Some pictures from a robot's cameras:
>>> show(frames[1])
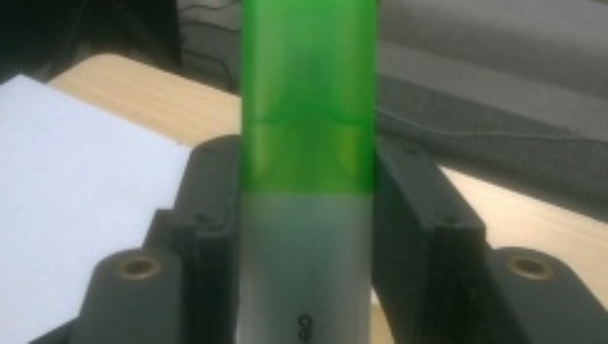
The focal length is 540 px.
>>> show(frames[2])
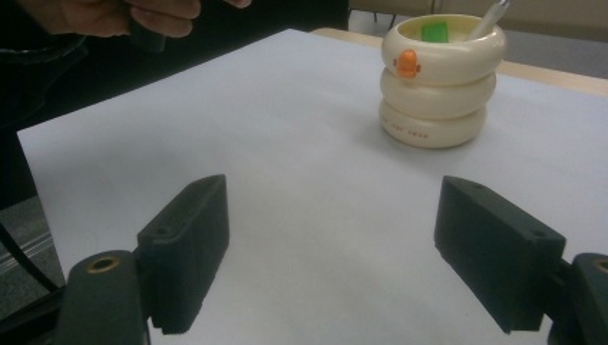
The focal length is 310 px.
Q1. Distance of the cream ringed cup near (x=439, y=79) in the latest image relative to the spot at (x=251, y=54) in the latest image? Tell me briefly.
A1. My estimate is 38.6 cm.

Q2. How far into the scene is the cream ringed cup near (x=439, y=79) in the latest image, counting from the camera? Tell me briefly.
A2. Close to 25.1 cm.

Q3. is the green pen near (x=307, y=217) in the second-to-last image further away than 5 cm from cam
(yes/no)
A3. Yes.

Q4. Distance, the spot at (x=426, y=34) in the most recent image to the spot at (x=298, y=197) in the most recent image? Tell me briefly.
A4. Approximately 20.3 cm.

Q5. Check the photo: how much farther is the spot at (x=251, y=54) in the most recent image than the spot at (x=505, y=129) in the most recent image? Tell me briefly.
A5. 23.8 cm.

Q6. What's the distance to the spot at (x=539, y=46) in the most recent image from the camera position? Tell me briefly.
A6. Looks like 201.3 cm.

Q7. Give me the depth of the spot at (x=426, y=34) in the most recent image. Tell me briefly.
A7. About 30.4 cm.

